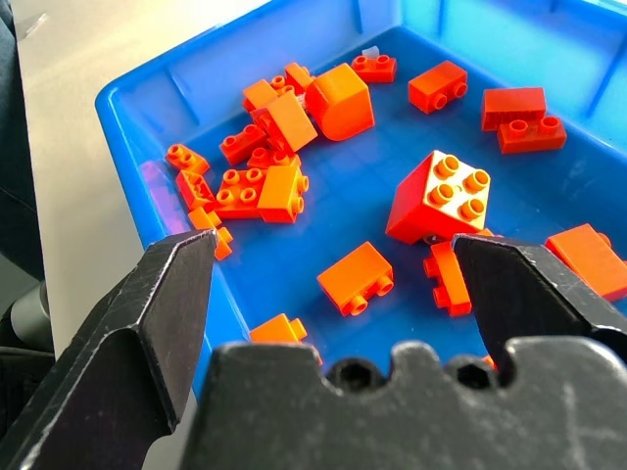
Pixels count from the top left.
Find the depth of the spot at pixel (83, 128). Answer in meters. 0.333 meters
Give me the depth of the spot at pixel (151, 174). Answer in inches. 8.7 inches
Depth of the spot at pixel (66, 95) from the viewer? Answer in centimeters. 37.8 centimeters
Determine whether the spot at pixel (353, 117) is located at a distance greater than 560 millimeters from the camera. nope
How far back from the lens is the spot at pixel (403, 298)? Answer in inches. 6.9 inches
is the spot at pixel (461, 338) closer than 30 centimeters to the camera yep
